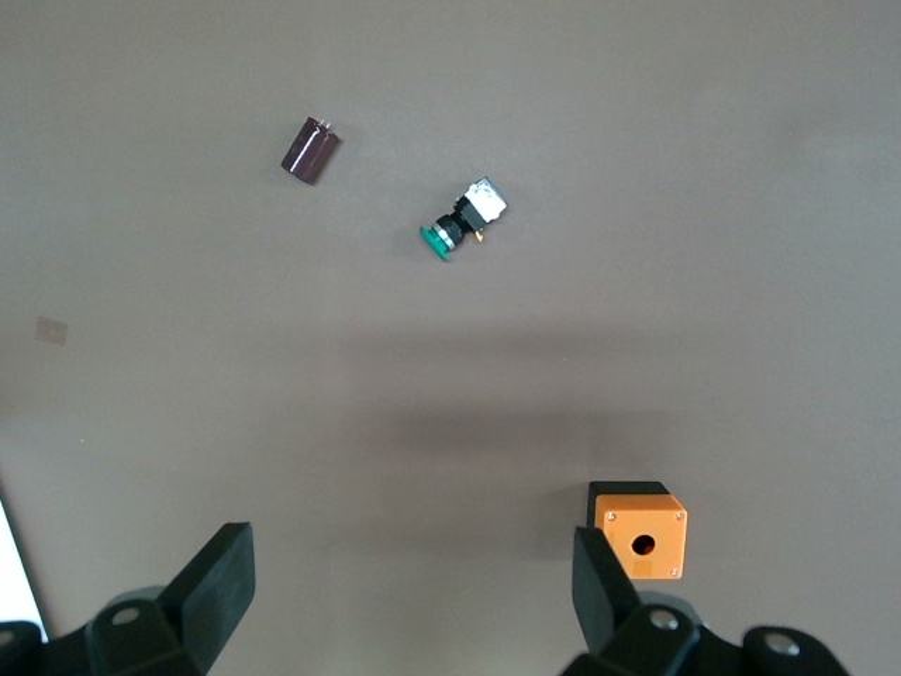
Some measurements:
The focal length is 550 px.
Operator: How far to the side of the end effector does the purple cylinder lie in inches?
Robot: 4.6 inches left or so.
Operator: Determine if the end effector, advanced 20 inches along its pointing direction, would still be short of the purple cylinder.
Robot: Nope.
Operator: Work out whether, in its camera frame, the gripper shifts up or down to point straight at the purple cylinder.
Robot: Up from the camera's view.
